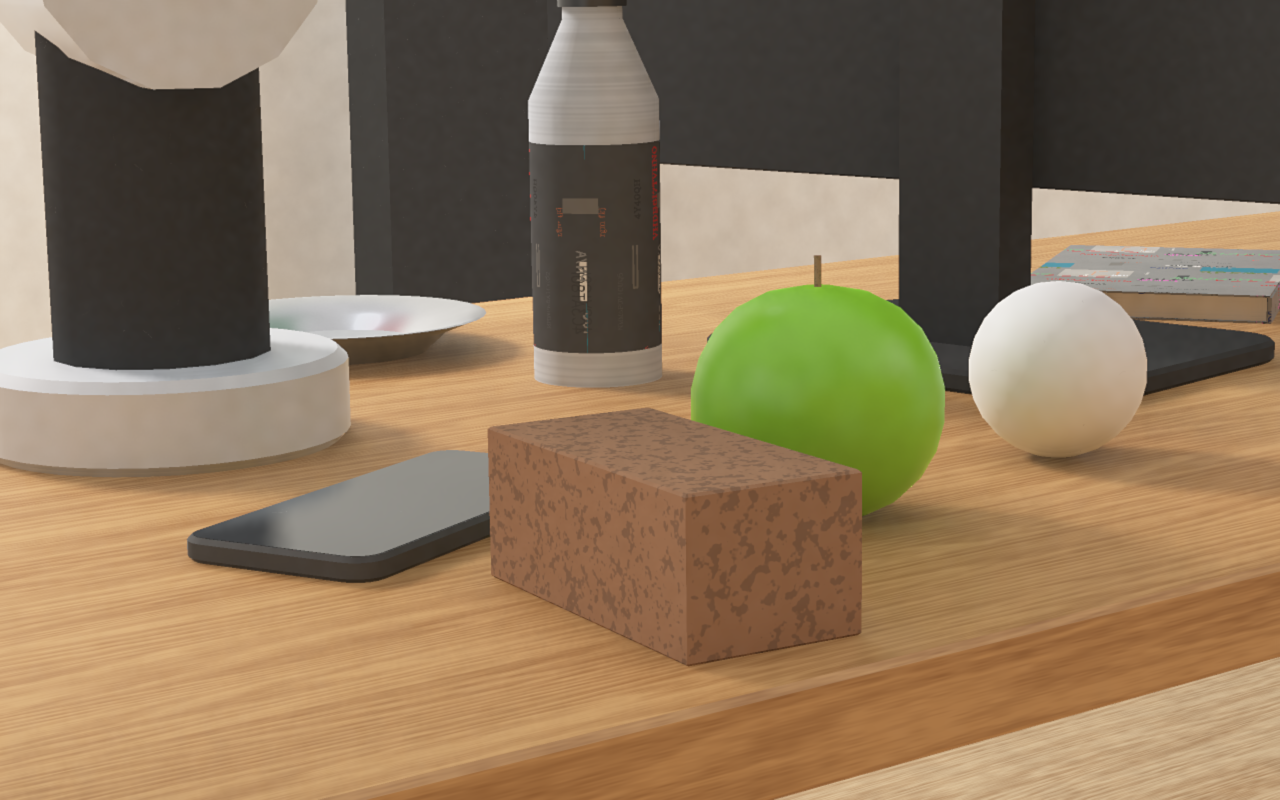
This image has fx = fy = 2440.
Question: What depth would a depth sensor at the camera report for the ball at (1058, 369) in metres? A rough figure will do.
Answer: Estimated at 0.86 m.

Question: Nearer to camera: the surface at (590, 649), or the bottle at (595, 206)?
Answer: The surface at (590, 649), I think.

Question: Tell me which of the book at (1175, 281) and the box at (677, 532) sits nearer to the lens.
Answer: The box, I think.

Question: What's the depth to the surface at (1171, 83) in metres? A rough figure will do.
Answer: I'd say 1.03 m.

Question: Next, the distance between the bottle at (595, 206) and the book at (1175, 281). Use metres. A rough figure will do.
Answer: I'd say 0.37 m.

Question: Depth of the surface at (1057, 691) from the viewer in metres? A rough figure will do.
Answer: Estimated at 0.68 m.

